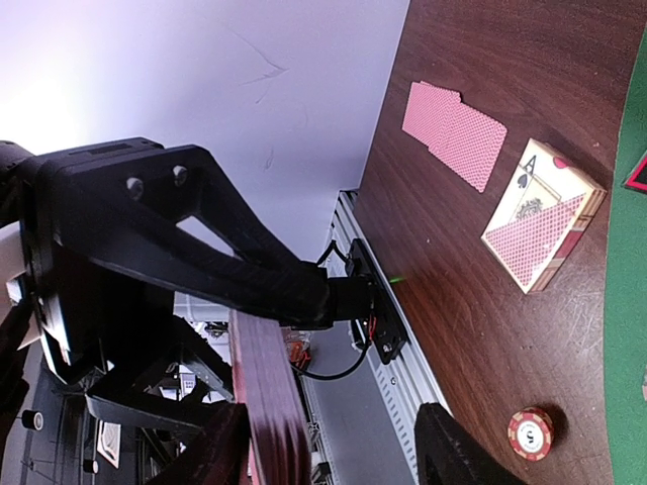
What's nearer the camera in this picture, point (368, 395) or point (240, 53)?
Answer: Point (240, 53) is closer.
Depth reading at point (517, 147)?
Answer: Around 24.1 centimetres.
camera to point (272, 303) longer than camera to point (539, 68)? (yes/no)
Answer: no
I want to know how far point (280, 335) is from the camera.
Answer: Looks like 8.3 centimetres.
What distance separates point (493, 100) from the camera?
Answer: Approximately 26.2 centimetres.
